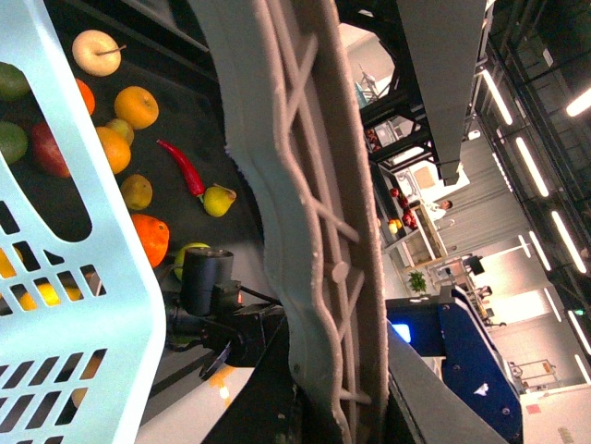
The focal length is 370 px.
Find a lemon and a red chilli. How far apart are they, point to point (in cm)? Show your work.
Lemon: pixel (136, 187), depth ~ 65.6 cm
Red chilli: pixel (196, 185), depth ~ 85.5 cm
Gap across the image ~ 6.0 cm
Depth gap = 85.5 - 65.6 = 19.9 cm
Distance = sqrt(gap across the image**2 + depth gap**2) = sqrt(6.0**2 + 19.9**2) = 20.8 cm
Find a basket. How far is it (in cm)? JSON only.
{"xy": [114, 326], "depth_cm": 23.4}
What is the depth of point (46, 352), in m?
0.235
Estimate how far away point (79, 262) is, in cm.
23.8
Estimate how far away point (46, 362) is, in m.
0.237
